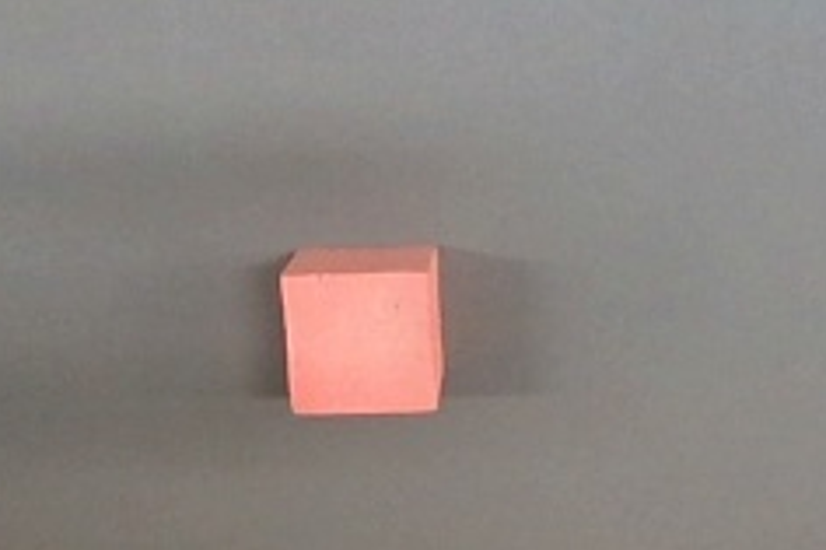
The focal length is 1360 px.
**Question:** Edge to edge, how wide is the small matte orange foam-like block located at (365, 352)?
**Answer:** 6.2 centimetres or so.

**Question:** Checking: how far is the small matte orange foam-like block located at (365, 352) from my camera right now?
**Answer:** Depth: 55.7 centimetres.

